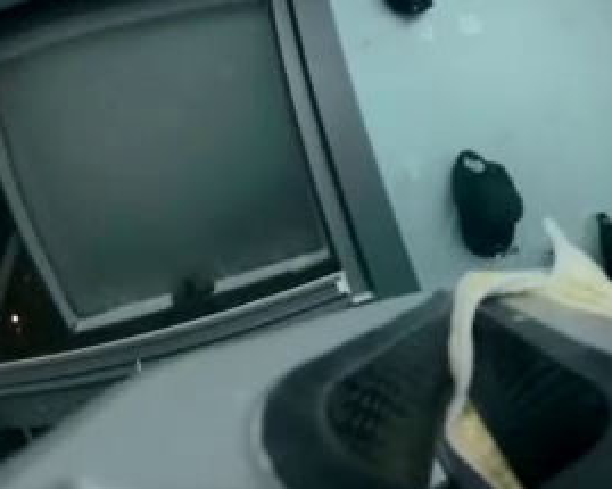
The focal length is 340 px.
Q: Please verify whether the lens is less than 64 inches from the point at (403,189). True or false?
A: True.
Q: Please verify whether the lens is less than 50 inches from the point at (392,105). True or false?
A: True.
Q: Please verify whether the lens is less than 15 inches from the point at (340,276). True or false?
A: False.
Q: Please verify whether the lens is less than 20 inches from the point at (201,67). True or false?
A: False.
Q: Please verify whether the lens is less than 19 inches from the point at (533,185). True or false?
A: False.
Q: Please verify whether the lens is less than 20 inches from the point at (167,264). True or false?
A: False.
